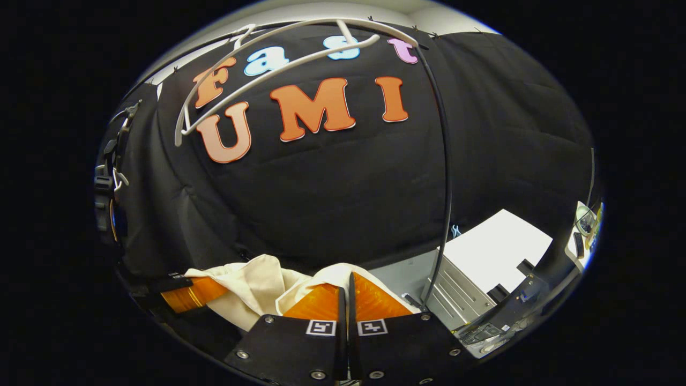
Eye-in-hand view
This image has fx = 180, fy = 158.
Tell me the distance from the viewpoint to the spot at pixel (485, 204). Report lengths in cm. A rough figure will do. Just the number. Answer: 109
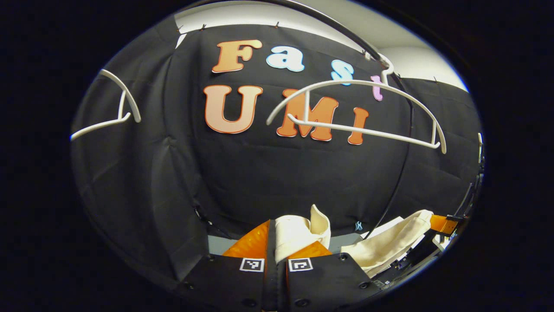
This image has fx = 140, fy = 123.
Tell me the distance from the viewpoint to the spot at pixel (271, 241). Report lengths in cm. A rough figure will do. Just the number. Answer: 9
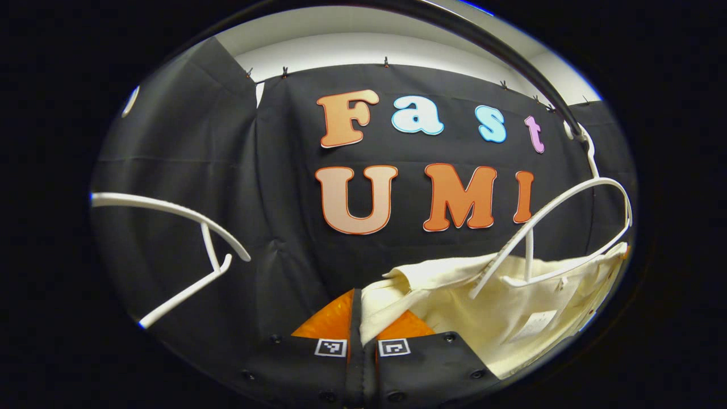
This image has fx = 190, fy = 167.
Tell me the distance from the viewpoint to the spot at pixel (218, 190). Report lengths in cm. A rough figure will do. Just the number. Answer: 48
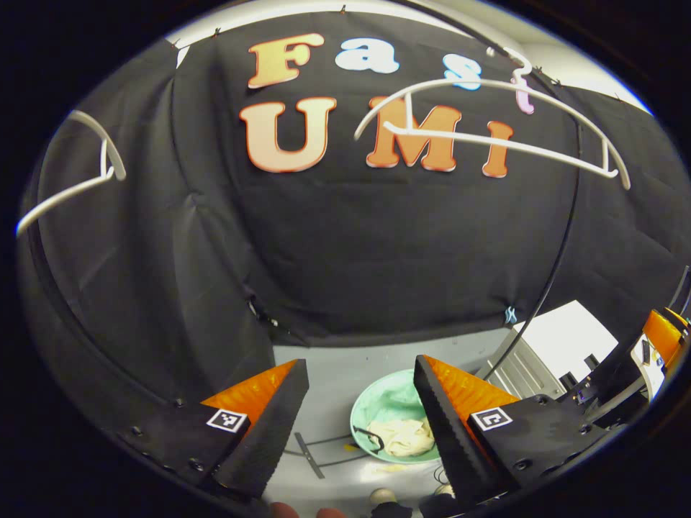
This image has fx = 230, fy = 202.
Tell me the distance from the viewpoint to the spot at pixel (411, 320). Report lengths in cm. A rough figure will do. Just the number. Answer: 124
